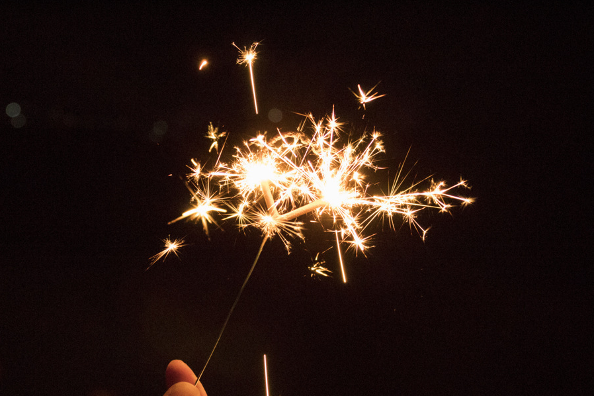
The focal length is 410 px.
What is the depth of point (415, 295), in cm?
26.1
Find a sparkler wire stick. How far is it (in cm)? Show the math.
Location: (231, 310)
Opposite edges: (196, 384), (266, 235)
Size in pixels = √((266 - 196)² + (384 - 235)²) = 165 px
Physical size ≈ 10.5 cm
Distance = focal length · physical size / size in pixels = 410 · 10.5 / 165 = 26.1 cm
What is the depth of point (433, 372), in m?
0.260
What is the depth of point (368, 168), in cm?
25.9
